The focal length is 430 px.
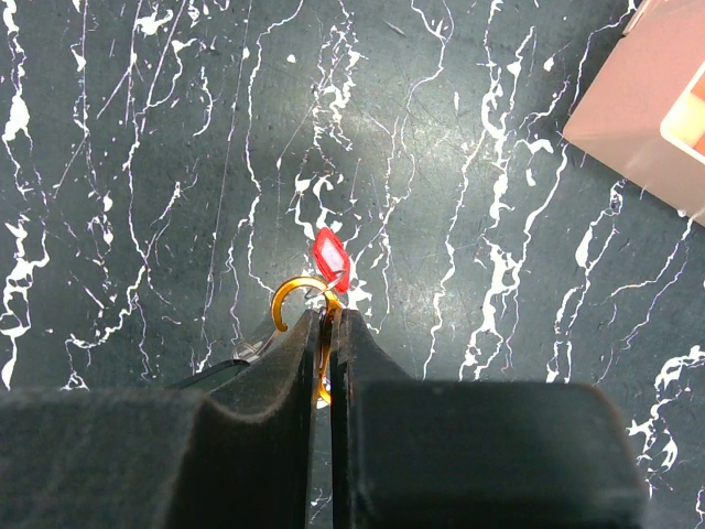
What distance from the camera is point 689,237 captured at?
0.294 metres

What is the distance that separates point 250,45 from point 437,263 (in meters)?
0.178

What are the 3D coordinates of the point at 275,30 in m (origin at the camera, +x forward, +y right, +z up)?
(0.250, -0.045, 0.139)

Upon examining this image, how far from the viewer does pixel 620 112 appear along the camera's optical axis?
221 millimetres

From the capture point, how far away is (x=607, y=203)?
286 millimetres

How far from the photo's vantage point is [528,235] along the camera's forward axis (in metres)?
0.290

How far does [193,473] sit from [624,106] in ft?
0.857

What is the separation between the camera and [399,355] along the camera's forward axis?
31.0 cm

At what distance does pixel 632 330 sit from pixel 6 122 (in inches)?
17.19

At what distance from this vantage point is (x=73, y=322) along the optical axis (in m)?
0.295

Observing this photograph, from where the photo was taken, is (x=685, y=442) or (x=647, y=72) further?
(x=685, y=442)

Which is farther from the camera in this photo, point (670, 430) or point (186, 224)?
point (670, 430)

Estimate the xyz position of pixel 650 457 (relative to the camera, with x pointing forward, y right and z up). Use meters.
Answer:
(0.345, 0.239, -0.152)

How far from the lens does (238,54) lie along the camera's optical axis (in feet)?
0.830

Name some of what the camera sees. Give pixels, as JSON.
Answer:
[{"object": "red key", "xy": [328, 254]}]

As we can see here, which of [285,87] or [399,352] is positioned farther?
[399,352]

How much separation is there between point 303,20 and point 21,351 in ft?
0.951

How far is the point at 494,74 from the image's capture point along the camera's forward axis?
26.1 cm
